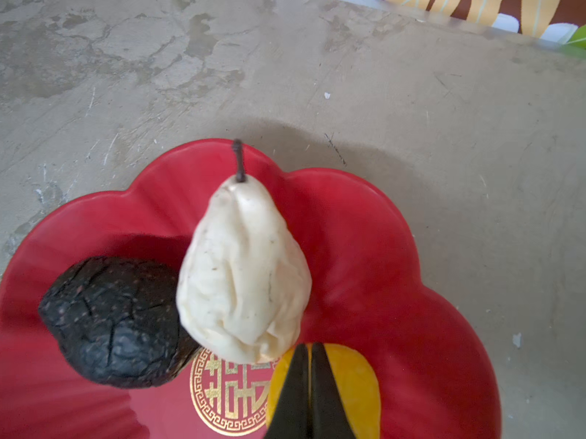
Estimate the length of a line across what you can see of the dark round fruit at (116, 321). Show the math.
Physical size ≈ 6.6 cm
Endpoints: (96, 257), (137, 387)
Size in the image = √((137 − 96)² + (387 − 257)²) = 136 px
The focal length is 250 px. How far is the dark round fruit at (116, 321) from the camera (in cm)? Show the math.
Depth = focal length × physical size ÷ size in the image = 250 × 6.6 ÷ 136 = 12.1 cm
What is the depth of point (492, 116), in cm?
19.9
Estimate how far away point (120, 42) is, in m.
0.225
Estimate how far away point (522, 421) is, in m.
0.149
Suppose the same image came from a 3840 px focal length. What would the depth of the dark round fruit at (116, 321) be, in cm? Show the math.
Depth = focal length × physical size ÷ size in the image = 3840 × 6.6 ÷ 136 = 186.4 cm
